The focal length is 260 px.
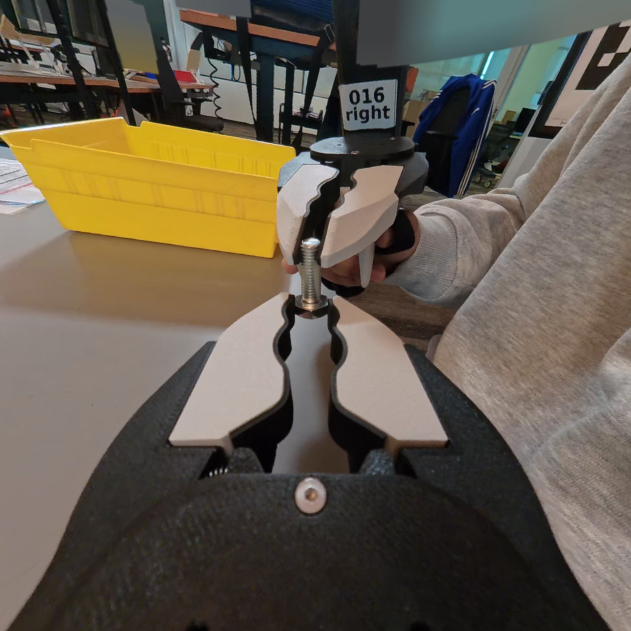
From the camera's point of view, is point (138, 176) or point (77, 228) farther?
point (77, 228)

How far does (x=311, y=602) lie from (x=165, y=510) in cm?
2.9

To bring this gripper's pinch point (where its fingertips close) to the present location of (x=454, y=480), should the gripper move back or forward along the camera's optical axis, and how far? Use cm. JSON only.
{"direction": "back", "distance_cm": 8.8}

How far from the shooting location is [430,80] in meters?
4.542

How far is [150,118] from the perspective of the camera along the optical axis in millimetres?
3238

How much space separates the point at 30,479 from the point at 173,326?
12.8cm

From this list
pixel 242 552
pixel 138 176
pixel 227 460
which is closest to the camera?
pixel 242 552

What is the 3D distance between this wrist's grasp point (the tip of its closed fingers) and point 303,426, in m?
0.098

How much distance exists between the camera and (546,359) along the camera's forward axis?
0.576ft

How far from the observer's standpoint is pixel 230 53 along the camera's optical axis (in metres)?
1.389

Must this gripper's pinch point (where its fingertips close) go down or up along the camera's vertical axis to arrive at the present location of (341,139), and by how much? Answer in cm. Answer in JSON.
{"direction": "up", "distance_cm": 12.2}

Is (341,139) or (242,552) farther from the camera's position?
(341,139)

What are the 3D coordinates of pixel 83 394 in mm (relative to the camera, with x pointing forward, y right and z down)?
(183, -161, 55)

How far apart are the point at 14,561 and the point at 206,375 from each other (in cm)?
14.5

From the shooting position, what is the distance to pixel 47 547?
12.5cm

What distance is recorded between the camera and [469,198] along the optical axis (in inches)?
11.78

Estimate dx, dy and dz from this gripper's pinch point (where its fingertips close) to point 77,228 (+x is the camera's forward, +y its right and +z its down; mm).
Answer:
(189, -298, -101)

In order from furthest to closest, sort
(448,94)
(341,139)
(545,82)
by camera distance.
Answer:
(545,82)
(448,94)
(341,139)

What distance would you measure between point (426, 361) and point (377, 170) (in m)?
0.126

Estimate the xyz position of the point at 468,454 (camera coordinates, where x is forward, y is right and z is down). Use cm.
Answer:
(6.0, 3.5, 3.2)

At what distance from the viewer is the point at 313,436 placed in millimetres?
183

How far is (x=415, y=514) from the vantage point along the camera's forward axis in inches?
1.87

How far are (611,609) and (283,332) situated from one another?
0.532 ft

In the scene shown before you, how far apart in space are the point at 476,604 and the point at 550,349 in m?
0.191

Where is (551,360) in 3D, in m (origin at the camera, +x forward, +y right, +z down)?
(0.173, 0.154, 0.029)

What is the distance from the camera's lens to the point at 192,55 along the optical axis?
3.511 meters
